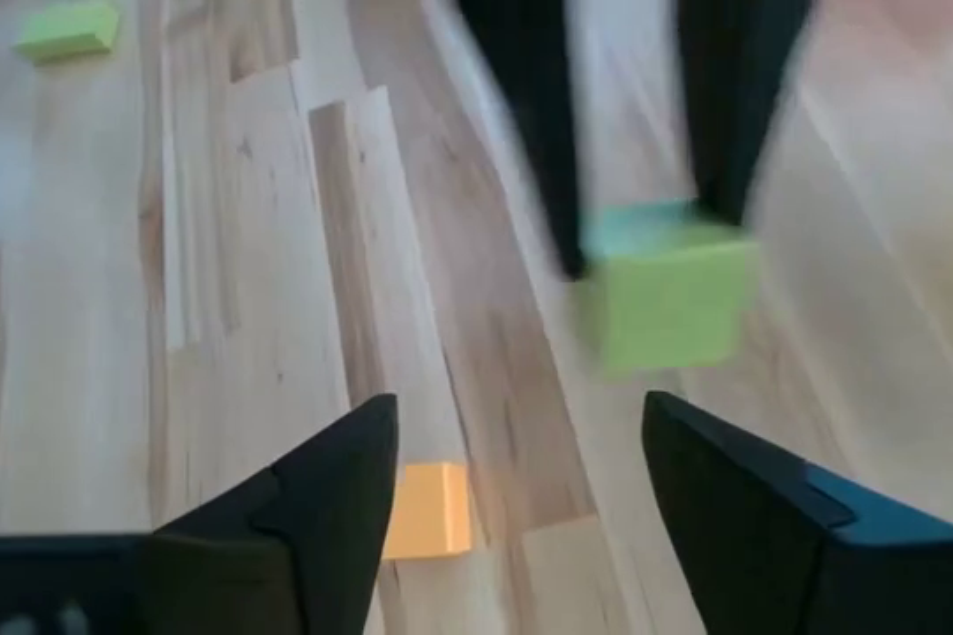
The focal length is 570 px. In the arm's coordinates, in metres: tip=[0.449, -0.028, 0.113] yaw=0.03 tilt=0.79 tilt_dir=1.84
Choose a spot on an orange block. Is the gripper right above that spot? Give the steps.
Orange block: at (429, 528)
Going straight down, the gripper lands at: (574, 486)
Gap right in the image ~ -0.046 m
Gap up in the image ~ -0.016 m
Image right, in the arm's axes = (cos(yaw), sin(yaw)) = (cos(0.03), sin(0.03)) = (1.000, 0.030)
Image up, in the arm's axes = (-sin(yaw), cos(yaw)) = (-0.030, 1.000)
Move = gap right * image right + gap up * image up = -0.046 * (1.000, 0.030) + (-0.016) * (-0.030, 1.000) = (-0.046, -0.017) m
New position = tip + move = (0.449, -0.028) + (-0.046, -0.017) = (0.403, -0.045) m
Length of the move = sqrt((-0.046)**2 + (-0.017)**2) = 0.049 m
Lined up (within 0.02 m)? 0.049 >= 0.02, so no
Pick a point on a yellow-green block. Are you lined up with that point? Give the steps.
Yellow-green block: at (71, 29)
Going straight down, the gripper lands at: (574, 486)
Gap right in the image ~ -0.286 m
Gap up in the image ~ 0.275 m
Image right, in the arm's axes = (cos(yaw), sin(yaw)) = (cos(0.03), sin(0.03)) = (1.000, 0.030)
Image up, in the arm's axes = (-sin(yaw), cos(yaw)) = (-0.030, 1.000)
Move = gap right * image right + gap up * image up = -0.286 * (1.000, 0.030) + 0.275 * (-0.030, 1.000) = (-0.294, 0.266) m
New position = tip + move = (0.449, -0.028) + (-0.294, 0.266) = (0.155, 0.238) m
Length of the move = sqrt((-0.294)**2 + 0.266**2) = 0.396 m
Lined up (within 0.02 m)? 0.396 >= 0.02, so no
